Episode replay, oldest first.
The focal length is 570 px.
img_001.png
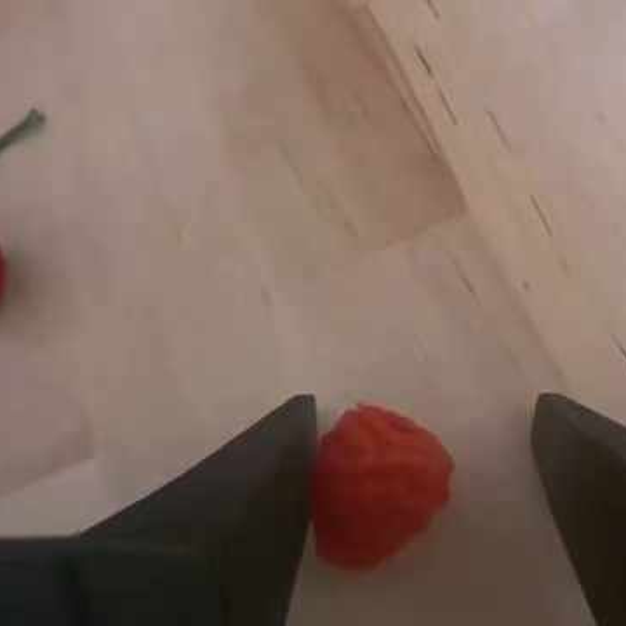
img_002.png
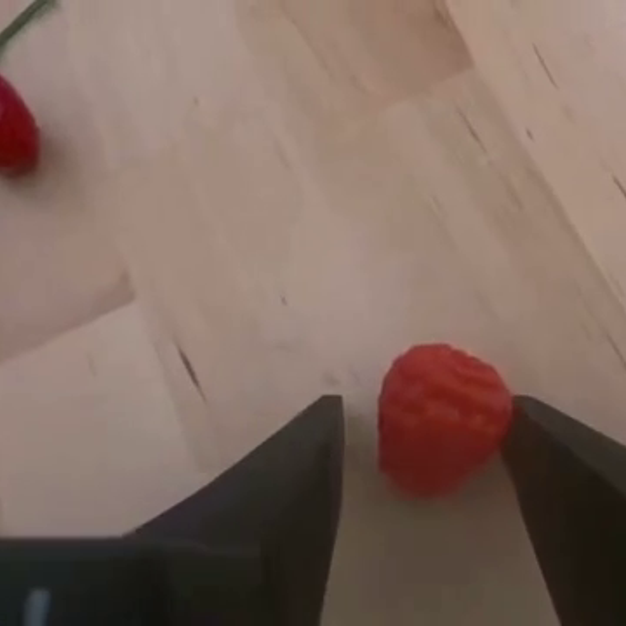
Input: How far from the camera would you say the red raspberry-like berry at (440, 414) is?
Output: 3.8 in
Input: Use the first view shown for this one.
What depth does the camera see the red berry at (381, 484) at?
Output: 3.5 in
